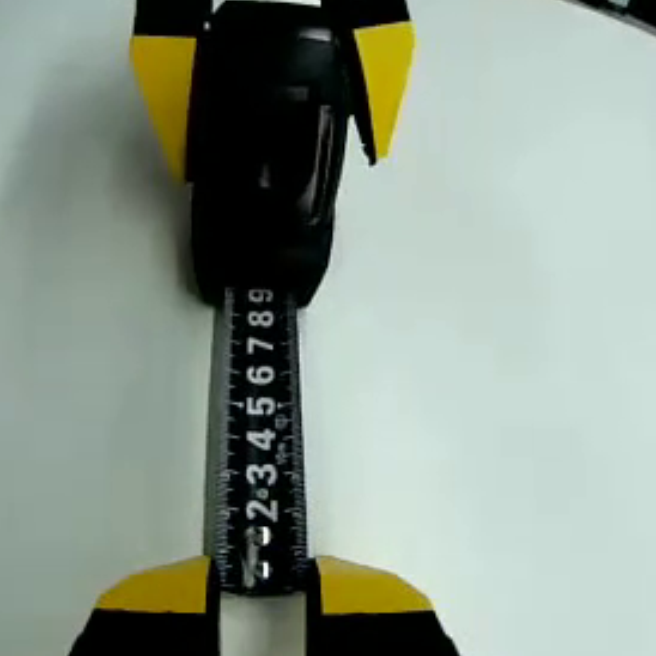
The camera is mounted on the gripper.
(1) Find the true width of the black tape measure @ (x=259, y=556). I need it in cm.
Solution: ~2.4 cm.
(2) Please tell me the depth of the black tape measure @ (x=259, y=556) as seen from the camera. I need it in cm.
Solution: ~11.5 cm.
